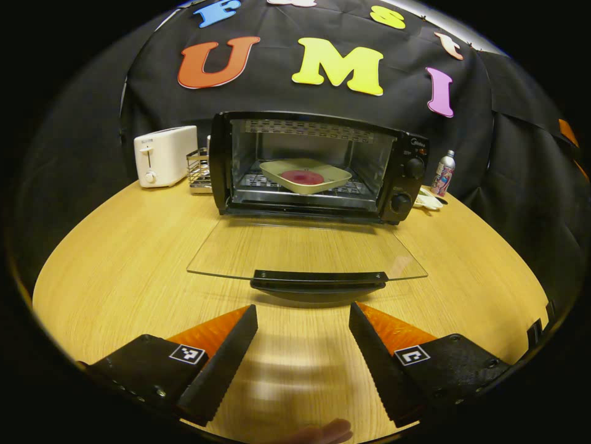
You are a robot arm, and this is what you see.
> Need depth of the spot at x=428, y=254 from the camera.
261 millimeters
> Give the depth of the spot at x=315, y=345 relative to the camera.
149 millimeters
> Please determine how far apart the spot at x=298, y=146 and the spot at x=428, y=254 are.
393 millimeters
